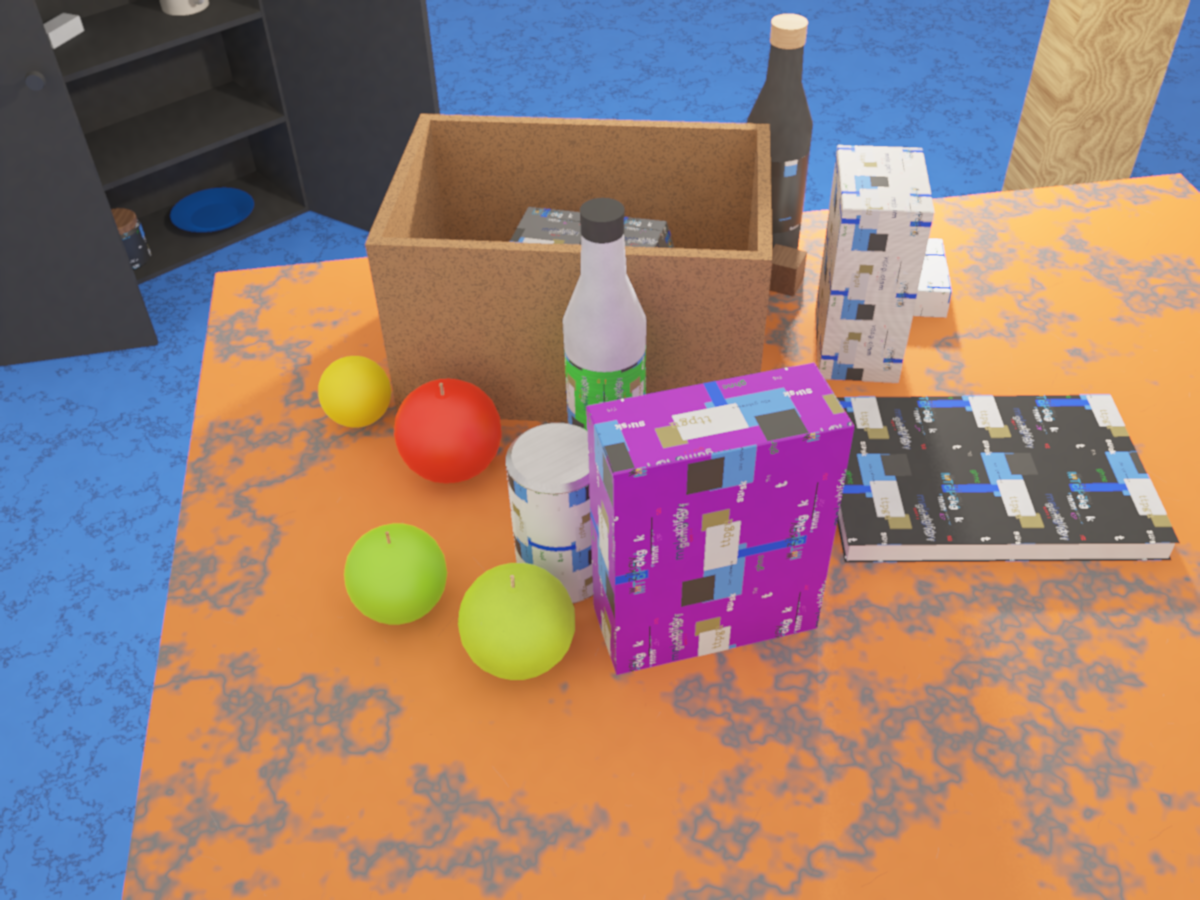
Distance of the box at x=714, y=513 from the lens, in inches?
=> Roughly 27.1 inches.
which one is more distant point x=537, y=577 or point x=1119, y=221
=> Point x=1119, y=221.
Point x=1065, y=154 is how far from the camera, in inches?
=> Roughly 82.1 inches.
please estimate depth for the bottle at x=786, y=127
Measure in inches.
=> Roughly 39.9 inches.
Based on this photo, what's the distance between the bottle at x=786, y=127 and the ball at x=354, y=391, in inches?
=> Roughly 17.4 inches.
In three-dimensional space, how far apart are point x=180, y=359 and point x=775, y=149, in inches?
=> Roughly 52.8 inches.
